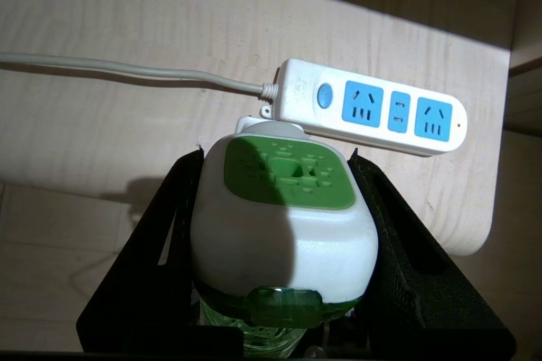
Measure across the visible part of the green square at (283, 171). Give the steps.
Physical size ≈ 3.3 cm
Edges: (224, 165), (348, 179)
Size in the image = sqrt((348 - 224)^2 + (179 - 165)^2) = 125 px
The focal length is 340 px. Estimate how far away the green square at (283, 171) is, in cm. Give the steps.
Depth = focal length * physical size / size in the image = 340 * 3.3 / 125 = 9.0 cm
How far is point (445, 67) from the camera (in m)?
0.32
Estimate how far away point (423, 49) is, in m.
0.31
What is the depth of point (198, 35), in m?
0.28
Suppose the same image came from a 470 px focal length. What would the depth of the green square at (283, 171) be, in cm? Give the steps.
Depth = focal length * physical size / size in the image = 470 * 3.3 / 125 = 12.4 cm
